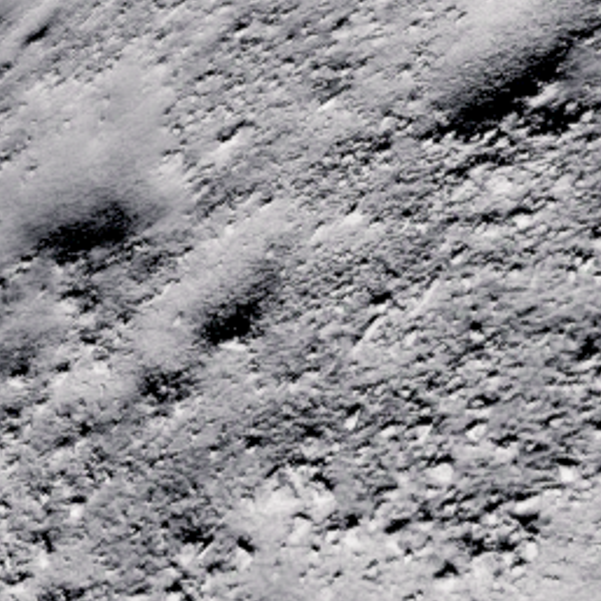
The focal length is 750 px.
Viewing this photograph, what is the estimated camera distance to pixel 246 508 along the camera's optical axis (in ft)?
8.22

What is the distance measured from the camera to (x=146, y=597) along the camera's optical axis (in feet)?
8.49

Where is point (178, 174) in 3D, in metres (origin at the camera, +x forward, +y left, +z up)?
(3.80, 0.58, 0.64)

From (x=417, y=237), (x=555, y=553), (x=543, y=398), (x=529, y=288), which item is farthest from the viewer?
(x=417, y=237)

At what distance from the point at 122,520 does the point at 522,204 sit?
1.82m

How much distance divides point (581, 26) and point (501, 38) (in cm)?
33

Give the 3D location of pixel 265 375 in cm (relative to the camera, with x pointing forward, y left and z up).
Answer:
(277, 11, -27)

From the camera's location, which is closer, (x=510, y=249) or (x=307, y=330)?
(x=510, y=249)

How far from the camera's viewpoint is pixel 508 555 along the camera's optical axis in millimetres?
1874

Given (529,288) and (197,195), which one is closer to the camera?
(529,288)

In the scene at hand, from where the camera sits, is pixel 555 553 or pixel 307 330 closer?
pixel 555 553

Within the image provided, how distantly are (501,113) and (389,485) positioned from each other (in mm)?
1410

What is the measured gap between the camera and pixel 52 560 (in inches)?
116

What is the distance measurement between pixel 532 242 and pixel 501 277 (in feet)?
0.49

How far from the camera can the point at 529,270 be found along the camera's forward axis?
2.26m

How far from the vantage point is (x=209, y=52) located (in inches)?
167

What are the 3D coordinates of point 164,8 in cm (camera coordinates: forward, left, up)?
(490, 85, 190)

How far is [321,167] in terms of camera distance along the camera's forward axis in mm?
3156

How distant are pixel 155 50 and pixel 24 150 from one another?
1.12 metres

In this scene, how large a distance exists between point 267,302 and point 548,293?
1156mm

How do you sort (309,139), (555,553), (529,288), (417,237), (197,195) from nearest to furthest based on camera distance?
(555,553) < (529,288) < (417,237) < (309,139) < (197,195)

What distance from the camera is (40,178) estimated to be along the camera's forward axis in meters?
4.69

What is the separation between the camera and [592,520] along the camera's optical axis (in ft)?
5.84
